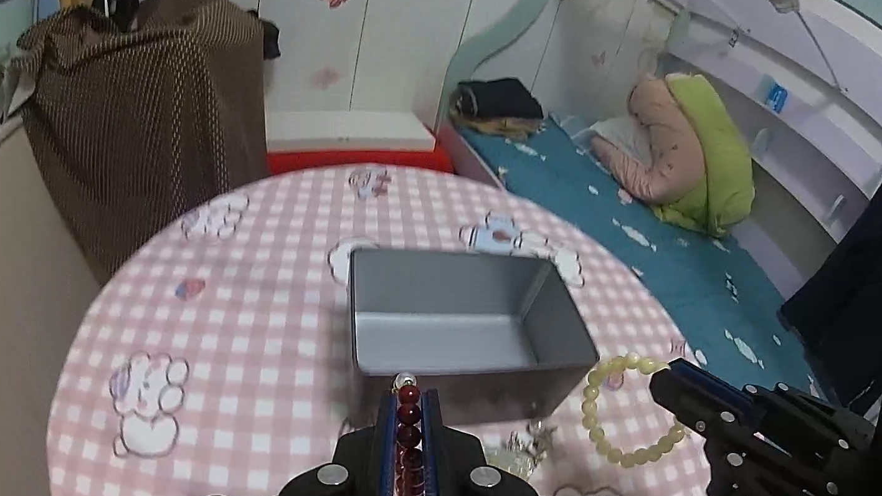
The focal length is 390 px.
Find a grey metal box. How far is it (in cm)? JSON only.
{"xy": [494, 333], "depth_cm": 30.0}
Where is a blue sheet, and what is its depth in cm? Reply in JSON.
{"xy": [722, 301], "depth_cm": 92.6}
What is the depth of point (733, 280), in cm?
103.7
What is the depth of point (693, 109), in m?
1.026
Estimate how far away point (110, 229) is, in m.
0.733
